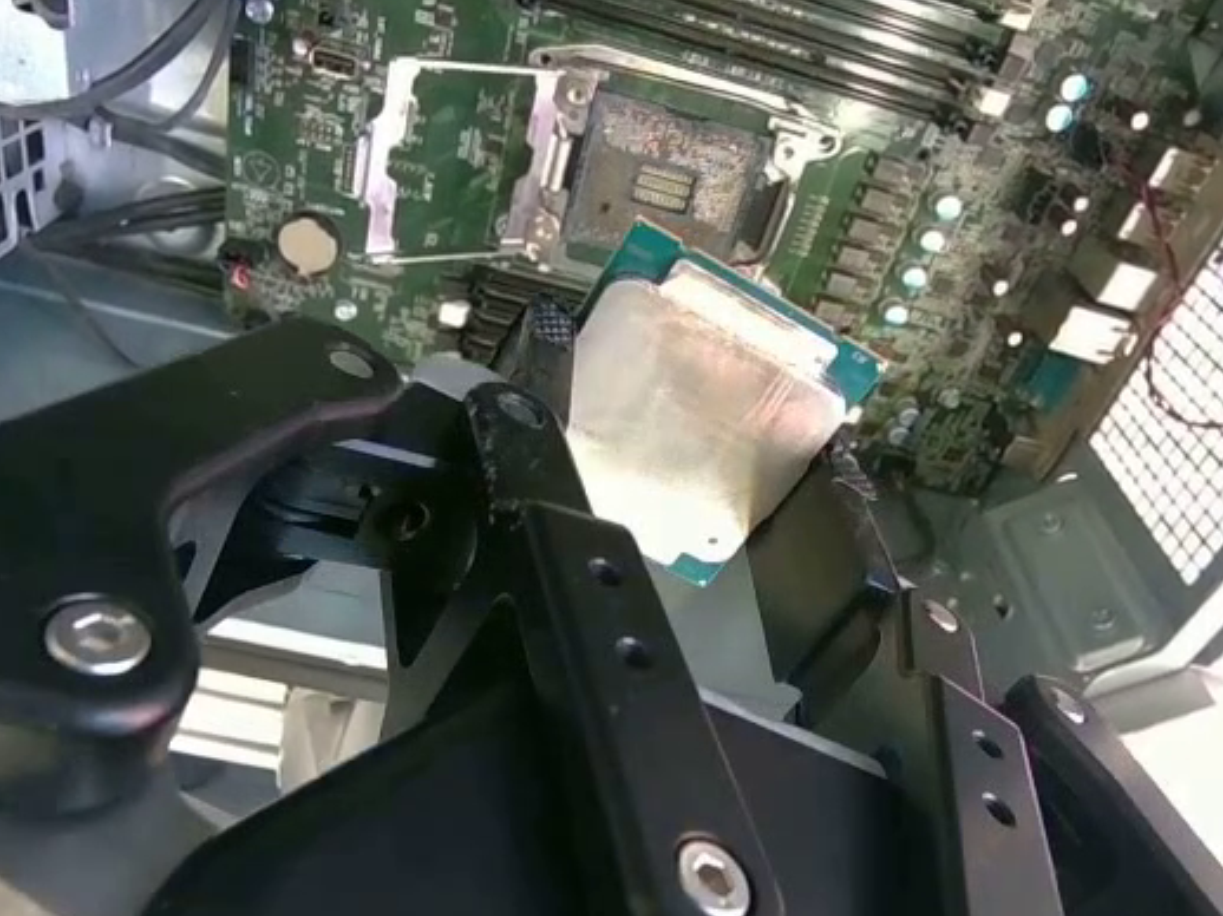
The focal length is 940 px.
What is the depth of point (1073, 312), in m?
0.305
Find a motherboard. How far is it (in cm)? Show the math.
Pixel: (888, 112)
Edge pixels: (230, 203), (1132, 203)
Size in the image = 1132 - 230 = 902 px
Actual size ≈ 30.0 cm
Distance = focal length × actual size / size in the image = 940 × 30.0 / 902 = 31.3 cm
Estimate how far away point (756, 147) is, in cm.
30.1
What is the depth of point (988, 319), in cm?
33.8
